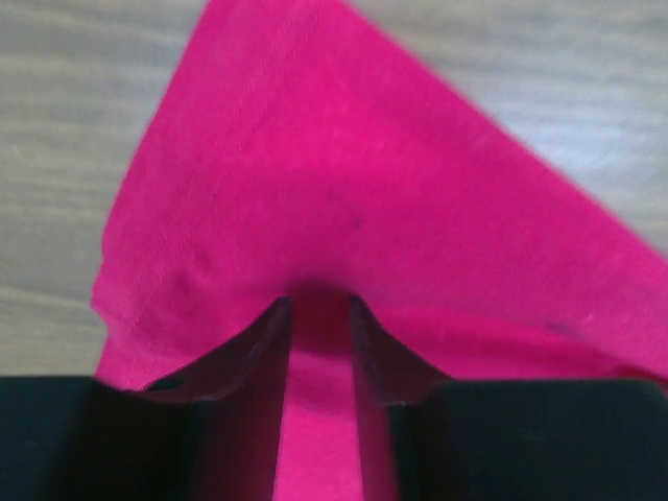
3D dist the spot at column 145, row 347 to the spot at column 437, row 94: 145 millimetres
the spot at column 58, row 343 z distance from camera: 171 millimetres
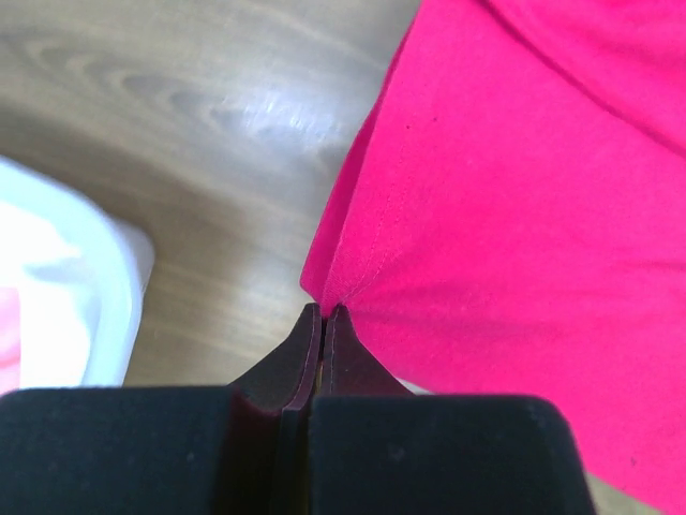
3D dist the spot at column 643, row 498 to the spot at column 445, row 64: 300 millimetres
the spot at column 445, row 64 z distance from camera: 218 millimetres
